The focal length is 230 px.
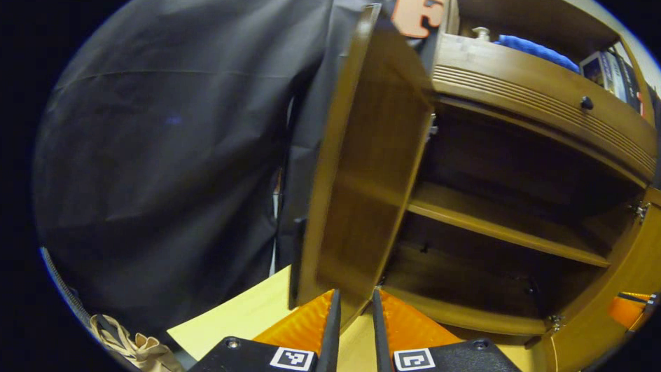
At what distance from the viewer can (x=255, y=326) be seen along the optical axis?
43.9 cm

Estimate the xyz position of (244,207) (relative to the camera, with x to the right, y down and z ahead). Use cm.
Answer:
(-27.4, 7.6, 67.3)

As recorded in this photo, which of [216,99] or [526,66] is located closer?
[526,66]

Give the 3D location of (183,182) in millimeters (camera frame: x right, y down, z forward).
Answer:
(-359, -10, 462)

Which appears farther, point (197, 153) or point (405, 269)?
point (405, 269)

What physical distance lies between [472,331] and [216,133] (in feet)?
2.955

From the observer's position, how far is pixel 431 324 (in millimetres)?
83

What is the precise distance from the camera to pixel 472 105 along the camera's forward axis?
283 mm

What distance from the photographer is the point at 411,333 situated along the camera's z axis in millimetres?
77

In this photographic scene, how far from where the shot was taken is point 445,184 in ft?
2.144

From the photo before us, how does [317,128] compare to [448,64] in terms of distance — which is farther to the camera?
[317,128]

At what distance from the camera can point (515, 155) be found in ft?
1.625

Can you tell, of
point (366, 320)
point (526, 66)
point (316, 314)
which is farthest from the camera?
point (366, 320)

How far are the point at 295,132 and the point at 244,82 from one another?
26.0 centimetres

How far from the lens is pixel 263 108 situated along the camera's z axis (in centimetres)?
55.0

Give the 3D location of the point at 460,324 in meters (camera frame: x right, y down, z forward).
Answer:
(0.292, 0.377, 0.367)

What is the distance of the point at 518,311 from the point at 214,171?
946 millimetres

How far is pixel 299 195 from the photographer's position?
770 mm

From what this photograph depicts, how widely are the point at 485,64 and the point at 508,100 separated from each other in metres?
0.084

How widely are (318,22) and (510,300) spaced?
1.197m

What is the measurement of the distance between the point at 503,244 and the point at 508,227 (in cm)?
38.8

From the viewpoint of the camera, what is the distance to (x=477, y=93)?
0.270 m

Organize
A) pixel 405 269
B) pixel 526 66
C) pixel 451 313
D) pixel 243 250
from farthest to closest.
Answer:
pixel 243 250, pixel 405 269, pixel 451 313, pixel 526 66
